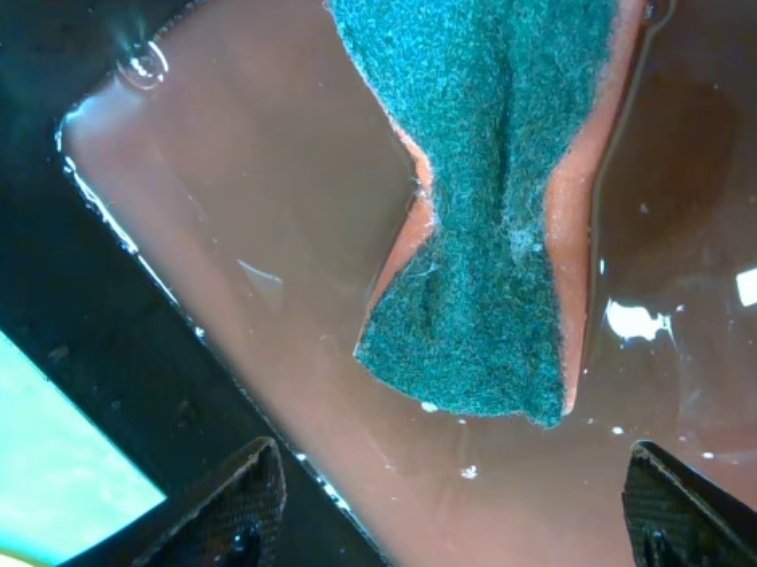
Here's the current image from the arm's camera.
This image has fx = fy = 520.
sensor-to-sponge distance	0.078 metres
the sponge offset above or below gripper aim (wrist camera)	0.068 metres up
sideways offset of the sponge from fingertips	0.005 metres right
